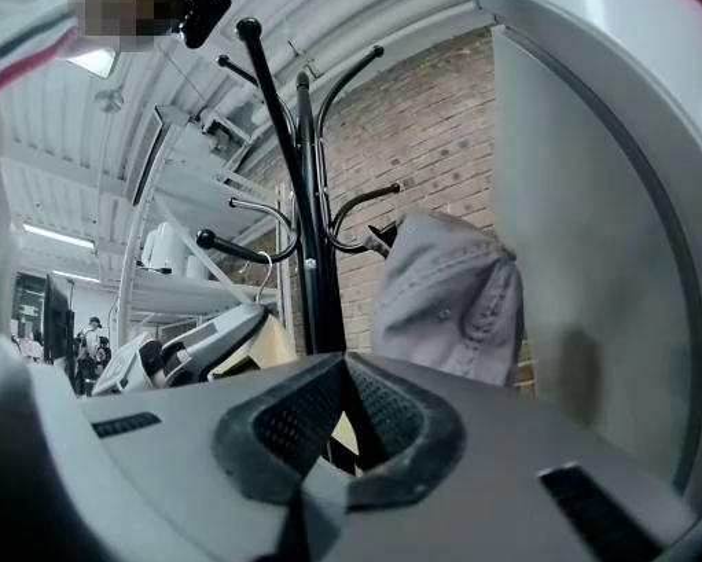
(1) Estimate the distance between the camera and the spot at pixel x=353, y=114. Use cm. Number only.
Solution: 91.3
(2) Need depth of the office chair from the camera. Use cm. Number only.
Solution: no office chair visible
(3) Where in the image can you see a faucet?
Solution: not in this picture
(4) Camera distance of the light grey garment? Use cm. Number only.
Solution: 13.2
(5) What distance is the spot at pixel x=275, y=286 from the camera at? Use cm. Number only.
Solution: 105.7
